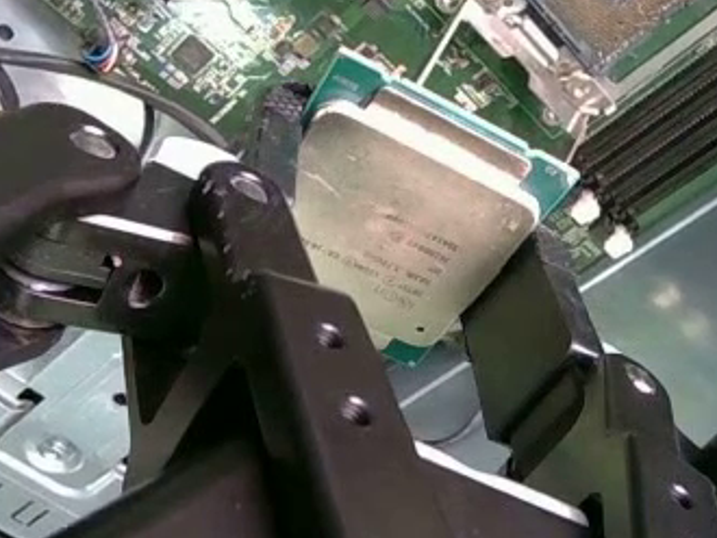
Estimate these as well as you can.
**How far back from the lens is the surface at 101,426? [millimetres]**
approximately 273 millimetres

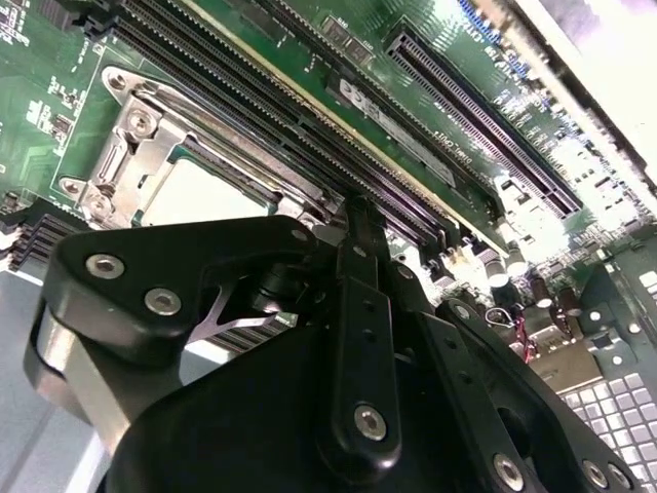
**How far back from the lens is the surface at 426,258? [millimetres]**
approximately 163 millimetres

